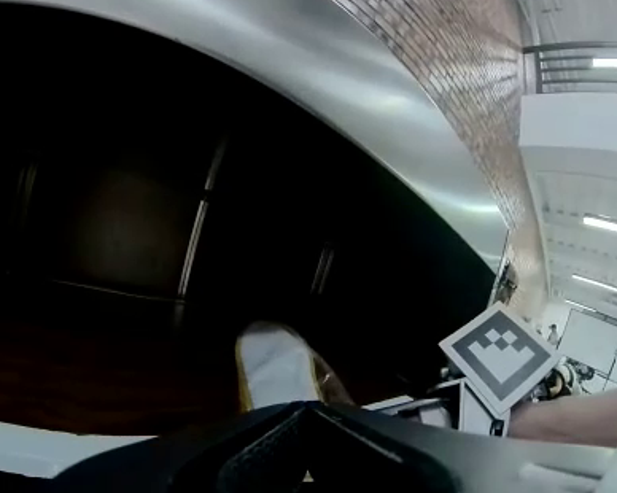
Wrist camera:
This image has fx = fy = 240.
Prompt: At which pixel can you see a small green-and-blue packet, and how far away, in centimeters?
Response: Can't see any small green-and-blue packet.

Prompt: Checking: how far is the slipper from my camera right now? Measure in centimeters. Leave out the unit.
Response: 26.7

